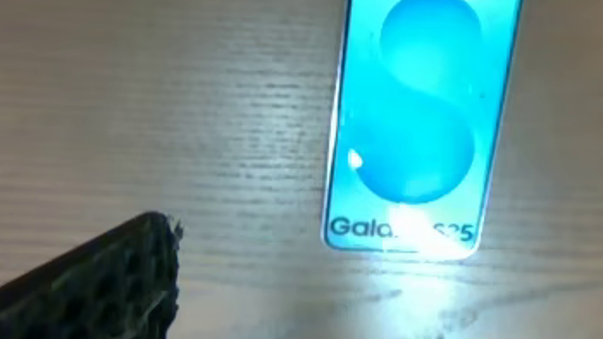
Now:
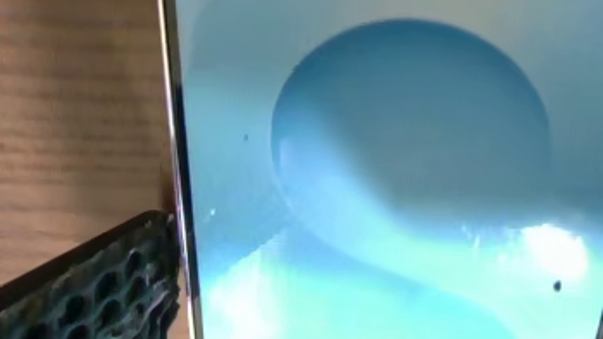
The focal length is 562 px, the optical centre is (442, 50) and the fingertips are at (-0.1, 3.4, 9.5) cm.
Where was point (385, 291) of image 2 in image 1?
[415, 98]
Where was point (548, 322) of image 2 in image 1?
[478, 111]
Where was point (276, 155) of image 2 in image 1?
[381, 40]
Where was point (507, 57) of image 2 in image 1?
[466, 3]
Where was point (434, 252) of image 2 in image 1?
[434, 81]
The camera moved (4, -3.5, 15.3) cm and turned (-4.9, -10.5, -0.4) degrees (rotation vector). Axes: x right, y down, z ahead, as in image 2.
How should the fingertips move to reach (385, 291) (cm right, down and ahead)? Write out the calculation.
In image 1: (415, 98)
Lens distortion: small
Without the rotation = (415, 98) rotated by (4.9, 10.5, 0.4) degrees = (518, 50)
Shift in y = 50 - 291 = -241 px
Pixels from centre = 50 - 50 = 0 px
Depth = (focal length × move down - pixels from centre × move ahead) / shift = (562 × (-3.5) - 0 × 15.3) / (-241) = (-1967 - 0) / (-241) = -1967 / (-241) = 8.2 cm
Right of the camera = (x - centre x) × depth / focal length = (385 - 442) × 8.2 / 562 = -0.8 cm
Down from the camera = (y - centre y) × depth / focal length = (291 - 50) × 8.2 / 562 = 3.5 cm
Offset = (right, down, depth) - fingertips = (-0.8, 3.5, 8.2) - (-0.1, 3.4, 9.5) = (-0.7, 0.1, -1.3) cm
If I closed now, would that point be between the fingertips? yes
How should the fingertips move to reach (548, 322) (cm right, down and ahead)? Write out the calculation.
In image 1: (478, 111)
Lens distortion: small
Without the rotation = (478, 111) rotated by (4.9, 10.5, 0.4) degrees = (583, 64)
Shift in y = 64 - 322 = -258 px
Pixels from centre = 64 - 50 = 14 px
Depth = (focal length × move down - pixels from centre × move ahead) / shift = (562 × (-3.5) - 14 × 15.3) / (-258) = (-1967 - 214.2) / (-258) = -2181.2 / (-258) = 8.5 cm
Right of the camera = (x - centre x) × depth / focal length = (548 - 442) × 8.5 / 562 = 1.6 cm
Down from the camera = (y - centre y) × depth / focal length = (322 - 50) × 8.5 / 562 = 4.1 cm
Offset = (right, down, depth) - fingertips = (1.6, 4.1, 8.5) - (-0.1, 3.4, 9.5) = (1.7, 0.7, -1.0) cm
If I closed now, would that point be between the fingertips? yes
